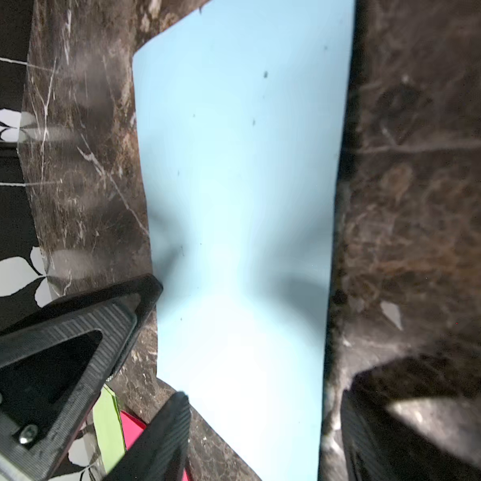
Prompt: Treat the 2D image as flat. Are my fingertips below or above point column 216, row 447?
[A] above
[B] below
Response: [A] above

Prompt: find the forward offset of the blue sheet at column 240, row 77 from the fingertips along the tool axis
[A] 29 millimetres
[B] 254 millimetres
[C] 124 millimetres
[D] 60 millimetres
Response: [D] 60 millimetres

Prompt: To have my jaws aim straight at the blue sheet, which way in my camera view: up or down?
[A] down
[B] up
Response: [B] up

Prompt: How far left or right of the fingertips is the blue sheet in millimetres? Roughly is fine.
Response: left by 10 millimetres

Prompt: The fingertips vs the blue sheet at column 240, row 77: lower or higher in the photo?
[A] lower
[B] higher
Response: [A] lower

